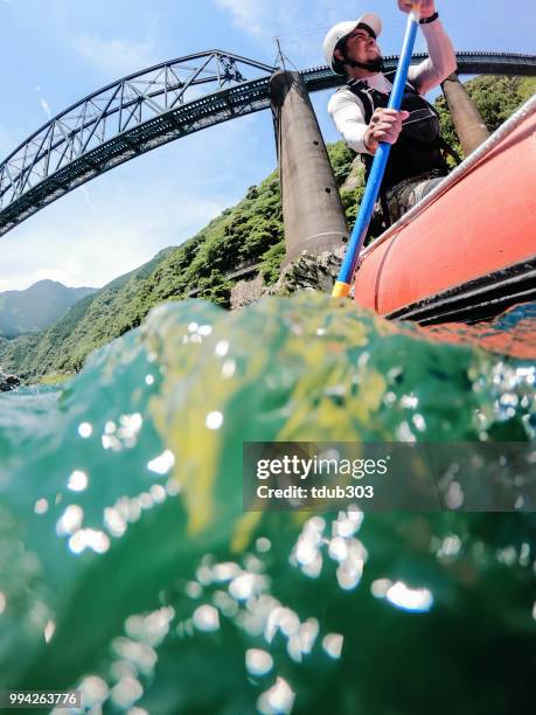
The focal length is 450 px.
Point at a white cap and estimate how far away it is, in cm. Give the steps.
Position in the image: (346, 32)
Edge pixels: (322, 49), (376, 15)
Span in the image = √((376 - 322)² + (49 - 15)²) = 64 px
Actual span ≈ 24.5 cm
Depth = focal length · actual span / span in the image = 450 · 24.5 / 64 = 172.3 cm
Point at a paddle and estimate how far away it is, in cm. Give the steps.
Position in the image: (376, 164)
Edge pixels: (341, 297), (418, 7)
Span in the image = √((418 - 341)² + (297 - 7)²) = 300 px
Actual span ≈ 107.3 cm
Depth = focal length · actual span / span in the image = 450 · 107.3 / 300 = 160.9 cm
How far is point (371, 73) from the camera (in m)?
1.769
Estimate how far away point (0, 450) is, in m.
0.774
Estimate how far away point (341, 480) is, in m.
0.704
